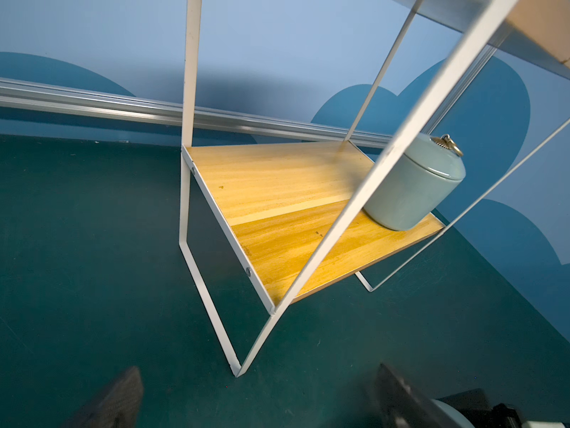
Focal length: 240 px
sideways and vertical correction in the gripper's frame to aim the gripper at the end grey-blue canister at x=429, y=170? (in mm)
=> Right 156 mm, up 35 mm
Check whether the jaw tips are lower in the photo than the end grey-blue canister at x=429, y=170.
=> Yes
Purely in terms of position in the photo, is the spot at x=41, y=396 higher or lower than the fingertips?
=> Lower
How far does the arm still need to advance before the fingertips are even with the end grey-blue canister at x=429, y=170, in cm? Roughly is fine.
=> Approx. 15 cm
